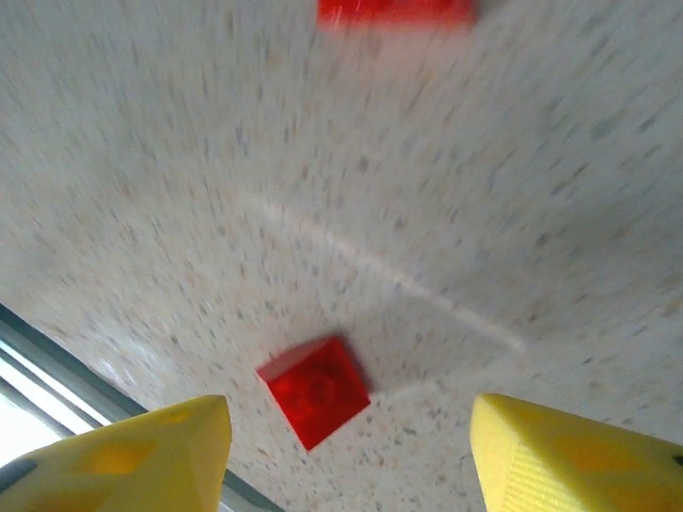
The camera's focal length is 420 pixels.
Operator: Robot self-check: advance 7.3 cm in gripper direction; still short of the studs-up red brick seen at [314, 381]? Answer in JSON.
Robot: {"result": false}
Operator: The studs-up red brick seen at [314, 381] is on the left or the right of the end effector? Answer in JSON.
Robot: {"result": "left"}
